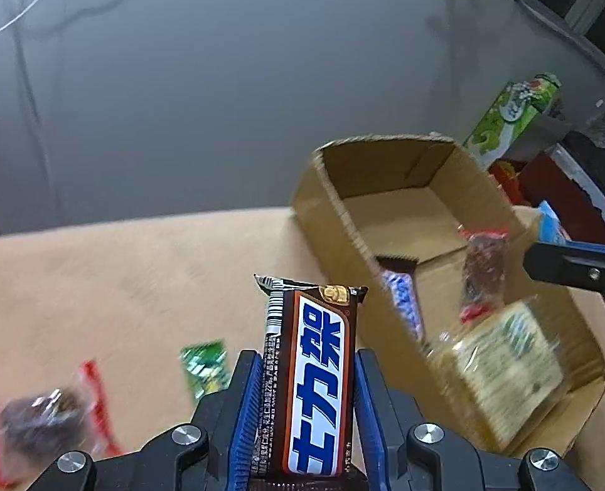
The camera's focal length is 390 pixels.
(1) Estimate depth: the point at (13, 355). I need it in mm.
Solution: 173 millimetres
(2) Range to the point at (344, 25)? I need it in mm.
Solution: 571 millimetres
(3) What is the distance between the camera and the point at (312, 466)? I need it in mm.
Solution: 91 millimetres
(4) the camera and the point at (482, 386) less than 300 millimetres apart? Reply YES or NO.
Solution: YES
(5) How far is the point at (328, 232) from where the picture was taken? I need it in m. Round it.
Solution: 0.25 metres
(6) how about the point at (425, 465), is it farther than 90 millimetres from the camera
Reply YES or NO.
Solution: NO
